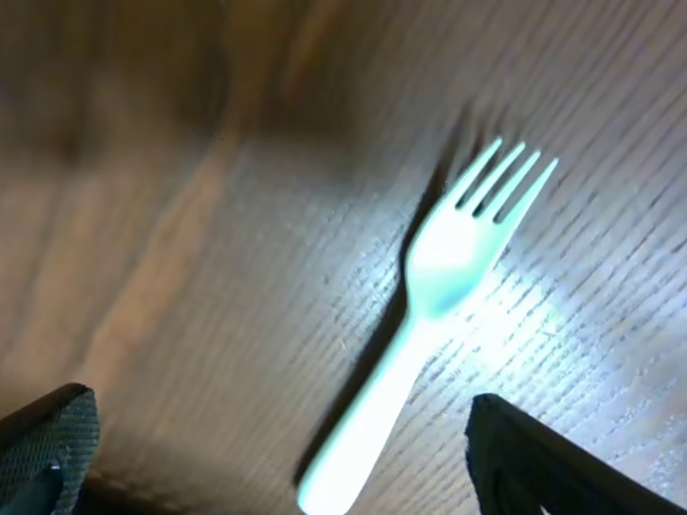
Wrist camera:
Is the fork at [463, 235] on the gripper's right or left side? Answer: right
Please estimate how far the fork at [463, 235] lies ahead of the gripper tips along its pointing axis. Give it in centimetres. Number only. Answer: 6.0
